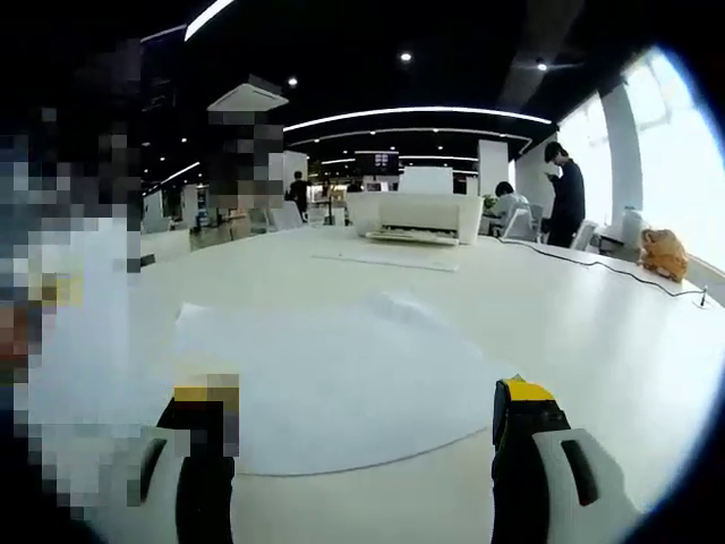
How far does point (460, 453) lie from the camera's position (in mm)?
91

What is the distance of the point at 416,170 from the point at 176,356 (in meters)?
1.018

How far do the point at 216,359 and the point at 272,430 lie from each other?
91 millimetres

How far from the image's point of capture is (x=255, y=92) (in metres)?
2.164

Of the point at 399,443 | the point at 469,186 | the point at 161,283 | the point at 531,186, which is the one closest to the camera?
the point at 399,443

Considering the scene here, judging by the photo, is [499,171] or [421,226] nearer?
[421,226]

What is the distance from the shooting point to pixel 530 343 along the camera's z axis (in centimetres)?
17.8

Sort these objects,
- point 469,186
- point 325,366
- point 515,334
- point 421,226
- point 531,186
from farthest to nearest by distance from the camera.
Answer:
point 469,186
point 531,186
point 421,226
point 515,334
point 325,366

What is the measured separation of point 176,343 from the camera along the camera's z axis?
0.173 metres

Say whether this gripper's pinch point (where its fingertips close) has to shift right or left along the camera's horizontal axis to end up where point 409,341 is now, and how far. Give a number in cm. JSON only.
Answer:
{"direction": "right", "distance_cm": 2.9}

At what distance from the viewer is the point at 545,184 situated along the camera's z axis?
3538 millimetres

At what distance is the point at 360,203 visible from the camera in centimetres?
73.1

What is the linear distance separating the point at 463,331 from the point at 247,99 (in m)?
3.628

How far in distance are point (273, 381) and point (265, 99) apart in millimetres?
3632

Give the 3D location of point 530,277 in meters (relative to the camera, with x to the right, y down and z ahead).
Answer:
(0.318, 0.003, 0.374)

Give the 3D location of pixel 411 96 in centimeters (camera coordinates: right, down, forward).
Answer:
(80.7, -297.0, 309.9)

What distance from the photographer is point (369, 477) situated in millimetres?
83

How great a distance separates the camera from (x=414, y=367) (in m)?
0.166

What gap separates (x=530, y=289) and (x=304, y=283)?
356mm

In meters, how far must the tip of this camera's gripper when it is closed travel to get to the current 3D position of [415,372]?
0.046

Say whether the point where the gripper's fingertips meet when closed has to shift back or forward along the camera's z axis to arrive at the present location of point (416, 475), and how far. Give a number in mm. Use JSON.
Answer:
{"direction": "back", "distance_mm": 45}

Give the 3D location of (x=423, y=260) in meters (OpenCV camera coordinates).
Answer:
(0.123, -0.032, 0.481)

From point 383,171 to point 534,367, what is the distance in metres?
3.284

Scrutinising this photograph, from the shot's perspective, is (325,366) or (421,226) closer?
(325,366)

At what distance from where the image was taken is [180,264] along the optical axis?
18.74 inches

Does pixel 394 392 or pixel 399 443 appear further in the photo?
pixel 394 392

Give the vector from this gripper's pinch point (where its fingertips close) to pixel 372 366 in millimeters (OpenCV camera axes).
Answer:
(-5, 13, 42)
